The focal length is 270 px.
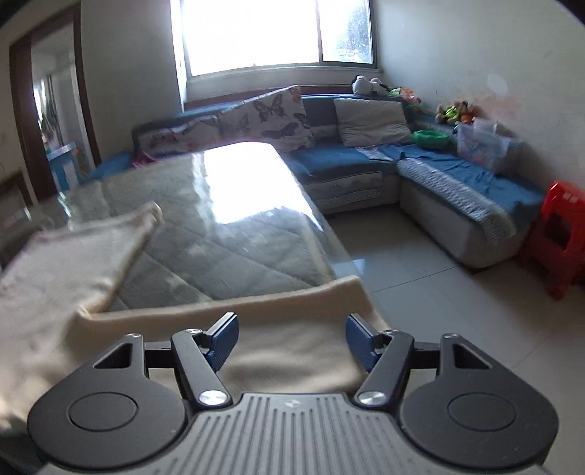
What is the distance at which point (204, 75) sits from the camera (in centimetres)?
211.6

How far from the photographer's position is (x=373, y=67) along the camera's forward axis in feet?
7.900

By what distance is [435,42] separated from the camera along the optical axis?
1.494 metres

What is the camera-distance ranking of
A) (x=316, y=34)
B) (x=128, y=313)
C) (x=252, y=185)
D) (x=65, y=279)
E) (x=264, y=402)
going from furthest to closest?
(x=316, y=34)
(x=252, y=185)
(x=65, y=279)
(x=128, y=313)
(x=264, y=402)

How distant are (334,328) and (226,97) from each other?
2.393 meters

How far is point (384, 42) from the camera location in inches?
83.37

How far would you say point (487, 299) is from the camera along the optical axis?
3.222 ft

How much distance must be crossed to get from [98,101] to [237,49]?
4.715 feet

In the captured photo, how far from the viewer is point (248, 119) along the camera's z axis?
5.529 feet

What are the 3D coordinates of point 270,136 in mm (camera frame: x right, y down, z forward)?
(-155, -800, 1737)

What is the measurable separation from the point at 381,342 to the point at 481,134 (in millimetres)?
1763

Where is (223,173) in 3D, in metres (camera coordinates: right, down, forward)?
(-0.123, -0.140, 0.451)

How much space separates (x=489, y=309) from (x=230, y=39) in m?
2.993

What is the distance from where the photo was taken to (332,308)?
0.177 meters

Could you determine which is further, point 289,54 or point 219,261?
point 289,54

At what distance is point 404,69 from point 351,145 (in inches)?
48.67

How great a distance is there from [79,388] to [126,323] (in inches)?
5.53

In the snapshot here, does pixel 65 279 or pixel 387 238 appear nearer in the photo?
pixel 65 279

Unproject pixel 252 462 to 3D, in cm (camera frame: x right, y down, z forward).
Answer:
(-0.7, 3.8, 3.7)

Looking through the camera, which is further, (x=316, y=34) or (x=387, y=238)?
(x=316, y=34)

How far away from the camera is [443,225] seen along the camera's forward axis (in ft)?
4.035

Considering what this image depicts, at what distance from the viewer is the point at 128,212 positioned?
360mm

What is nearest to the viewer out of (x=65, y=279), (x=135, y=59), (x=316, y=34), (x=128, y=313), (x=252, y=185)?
(x=128, y=313)
